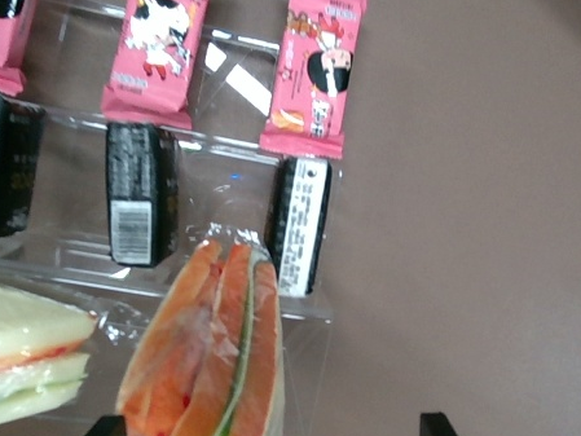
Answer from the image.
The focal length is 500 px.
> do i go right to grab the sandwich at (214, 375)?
No.
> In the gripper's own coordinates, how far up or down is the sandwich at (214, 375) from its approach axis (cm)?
0.6 up
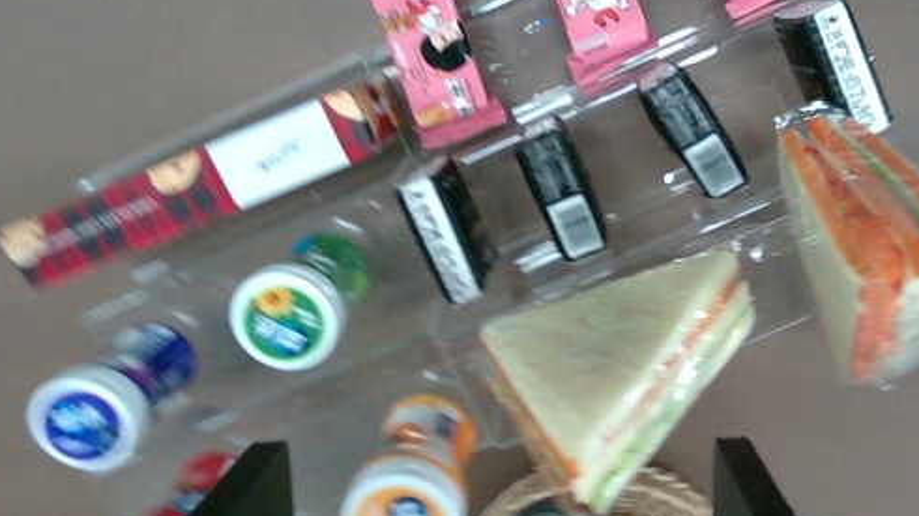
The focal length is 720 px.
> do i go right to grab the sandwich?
Yes.
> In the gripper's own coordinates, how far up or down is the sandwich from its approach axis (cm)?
1.7 up
